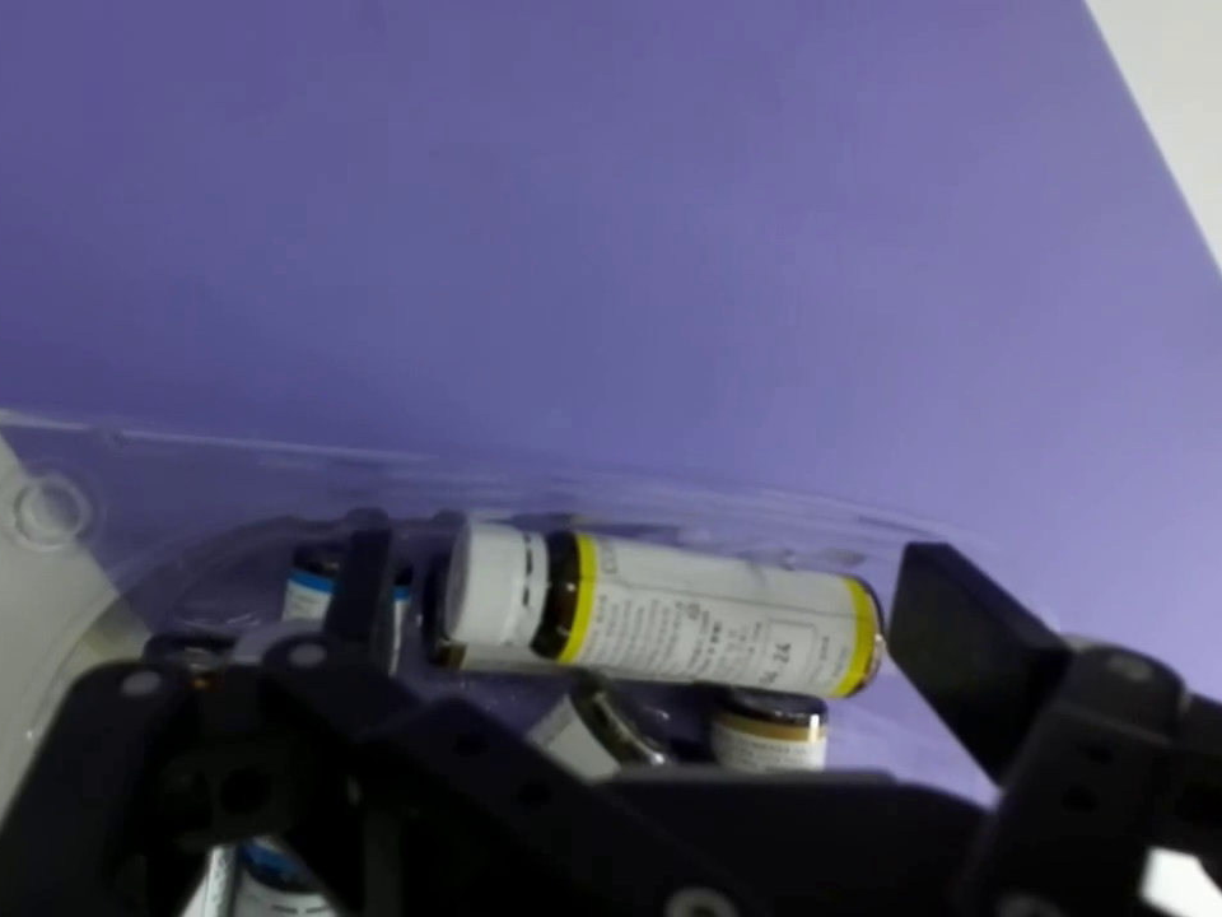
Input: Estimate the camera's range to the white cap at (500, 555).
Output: about 16.3 cm
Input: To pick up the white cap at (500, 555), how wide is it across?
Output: about 1.7 cm
